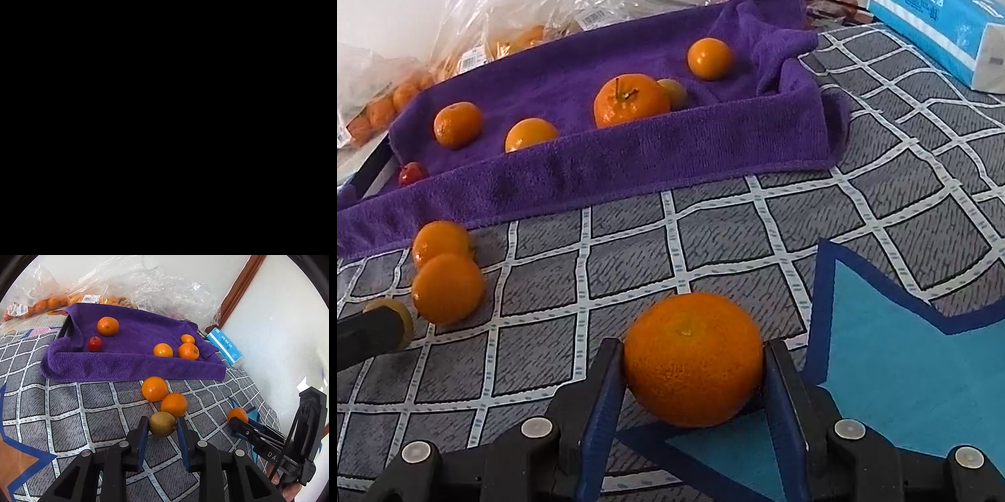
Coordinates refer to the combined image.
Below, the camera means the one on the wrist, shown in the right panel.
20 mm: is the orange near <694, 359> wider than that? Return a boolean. True
